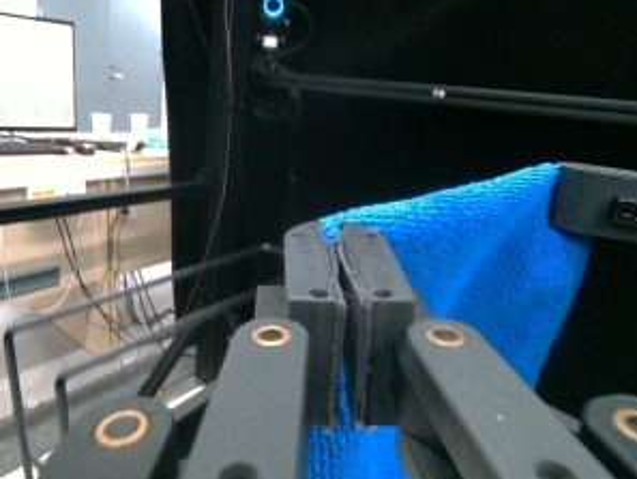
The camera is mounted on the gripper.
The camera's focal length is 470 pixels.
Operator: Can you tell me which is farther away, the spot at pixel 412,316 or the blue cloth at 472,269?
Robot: blue cloth at 472,269
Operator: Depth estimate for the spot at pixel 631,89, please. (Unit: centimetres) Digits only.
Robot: 92.5
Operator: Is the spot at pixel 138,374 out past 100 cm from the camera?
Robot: yes
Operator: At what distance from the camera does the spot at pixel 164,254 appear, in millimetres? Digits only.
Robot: 1702
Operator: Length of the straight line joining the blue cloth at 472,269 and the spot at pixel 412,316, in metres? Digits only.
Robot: 0.106
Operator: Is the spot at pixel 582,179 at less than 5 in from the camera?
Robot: no
